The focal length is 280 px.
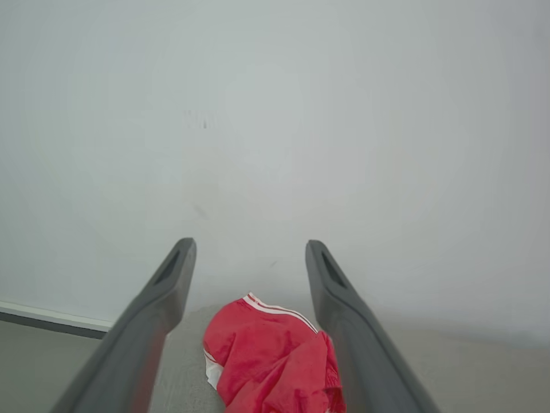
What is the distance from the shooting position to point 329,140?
0.443m

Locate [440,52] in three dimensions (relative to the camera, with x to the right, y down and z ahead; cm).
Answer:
(21.6, -20.1, 39.1)

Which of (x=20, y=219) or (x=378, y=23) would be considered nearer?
(x=378, y=23)

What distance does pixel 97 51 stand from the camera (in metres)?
0.399

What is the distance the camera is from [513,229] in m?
0.490

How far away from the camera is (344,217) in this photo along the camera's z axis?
0.495 meters

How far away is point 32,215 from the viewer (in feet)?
1.688

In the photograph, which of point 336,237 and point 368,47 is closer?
point 368,47

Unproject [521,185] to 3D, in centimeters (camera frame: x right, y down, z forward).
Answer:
(38.6, -3.3, 45.9)

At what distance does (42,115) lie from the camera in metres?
0.436

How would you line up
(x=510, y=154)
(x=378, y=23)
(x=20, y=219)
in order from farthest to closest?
1. (x=20, y=219)
2. (x=510, y=154)
3. (x=378, y=23)

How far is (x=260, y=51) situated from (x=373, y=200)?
0.284 metres

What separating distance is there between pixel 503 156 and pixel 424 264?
212mm

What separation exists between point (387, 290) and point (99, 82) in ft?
2.026

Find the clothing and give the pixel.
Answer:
[271, 355]

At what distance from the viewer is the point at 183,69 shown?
0.408 meters

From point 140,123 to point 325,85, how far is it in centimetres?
28.9

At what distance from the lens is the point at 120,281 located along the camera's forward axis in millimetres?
576
